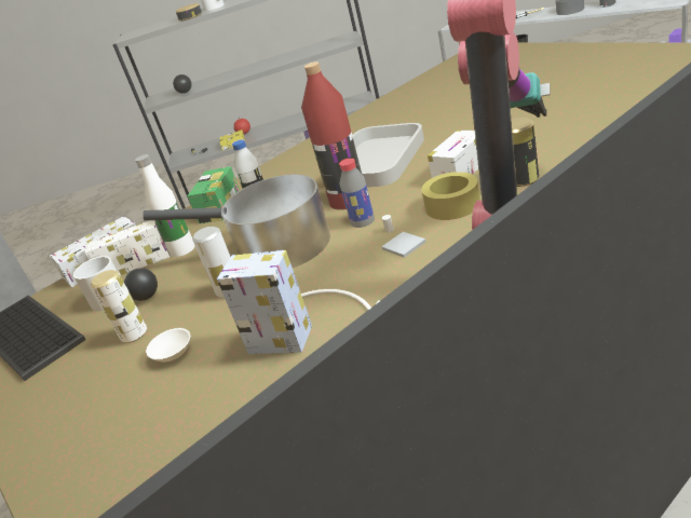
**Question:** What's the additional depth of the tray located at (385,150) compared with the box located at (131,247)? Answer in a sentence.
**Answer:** How much farther the tray located at (385,150) is than the box located at (131,247) from the camera: 23.1 cm.

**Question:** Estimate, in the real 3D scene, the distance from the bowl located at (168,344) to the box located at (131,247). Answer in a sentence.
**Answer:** Measured in 3D, the distance from the bowl located at (168,344) to the box located at (131,247) is 35.2 cm.

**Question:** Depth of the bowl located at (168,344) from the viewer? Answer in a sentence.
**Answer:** The camera is separated from the bowl located at (168,344) by 111.2 cm.

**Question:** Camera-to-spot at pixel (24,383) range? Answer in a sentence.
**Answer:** The camera sees the spot at pixel (24,383) at a depth of 112.9 cm.

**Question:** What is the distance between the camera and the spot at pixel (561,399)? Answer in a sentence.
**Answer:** The spot at pixel (561,399) sits 106.5 cm from the camera.

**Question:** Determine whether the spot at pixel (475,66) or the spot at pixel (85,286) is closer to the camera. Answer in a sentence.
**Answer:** In the depth comparison of the spot at pixel (475,66) and the spot at pixel (85,286), the closer one is the spot at pixel (475,66).

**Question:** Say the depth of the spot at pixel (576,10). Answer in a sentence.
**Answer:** The camera sees the spot at pixel (576,10) at a depth of 233.1 cm.

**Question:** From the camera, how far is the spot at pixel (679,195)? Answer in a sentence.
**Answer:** The estimated depth of the spot at pixel (679,195) from the camera is 115.6 cm.

